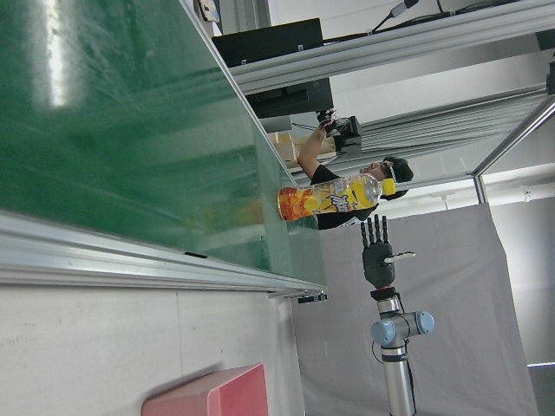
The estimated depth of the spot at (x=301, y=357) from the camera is 178 centimetres.
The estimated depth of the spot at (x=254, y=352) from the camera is 114 centimetres.
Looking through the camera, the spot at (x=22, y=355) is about 39 centimetres away.
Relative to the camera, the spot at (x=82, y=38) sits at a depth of 21 centimetres.
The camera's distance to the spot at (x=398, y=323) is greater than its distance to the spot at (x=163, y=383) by 67 centimetres.
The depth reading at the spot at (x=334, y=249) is 185 centimetres.
